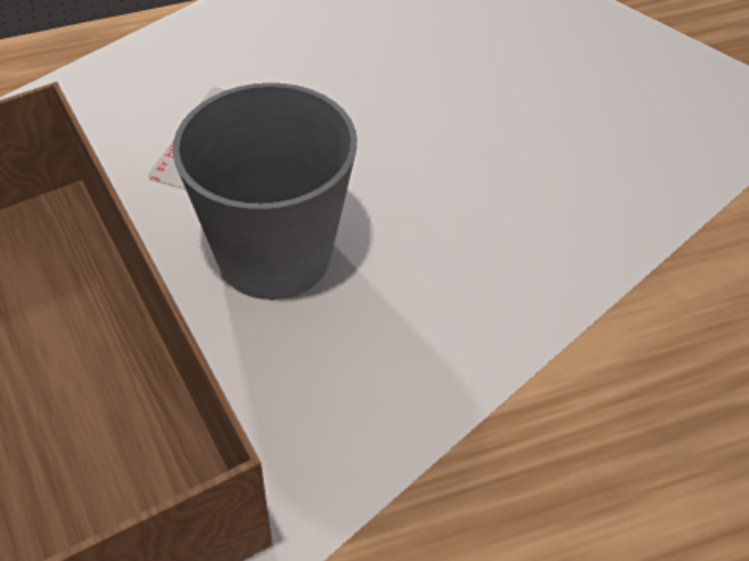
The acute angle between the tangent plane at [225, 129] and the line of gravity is 9 degrees.
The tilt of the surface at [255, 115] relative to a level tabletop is 81 degrees.
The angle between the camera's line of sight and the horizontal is 52 degrees.
